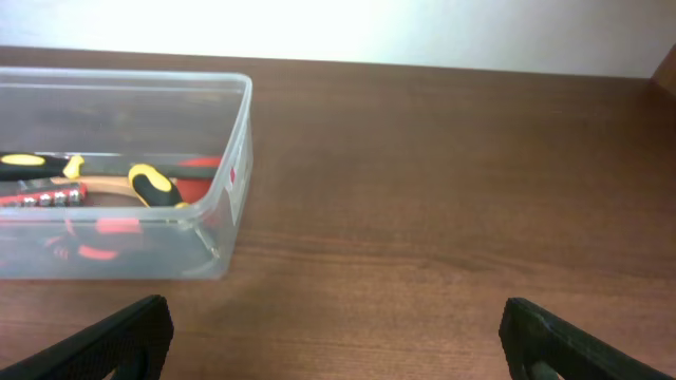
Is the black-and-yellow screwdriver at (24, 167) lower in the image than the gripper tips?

No

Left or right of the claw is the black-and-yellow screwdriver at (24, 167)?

Left

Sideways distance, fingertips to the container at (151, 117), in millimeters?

Left 194 mm

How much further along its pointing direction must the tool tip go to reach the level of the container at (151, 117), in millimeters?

Approx. 282 mm

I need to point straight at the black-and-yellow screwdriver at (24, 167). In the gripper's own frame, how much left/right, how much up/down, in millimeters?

Left 302 mm, down 46 mm

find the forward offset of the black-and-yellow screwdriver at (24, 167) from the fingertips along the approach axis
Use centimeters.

Approx. 23.4 cm

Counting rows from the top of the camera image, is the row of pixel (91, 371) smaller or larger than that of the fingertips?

Larger

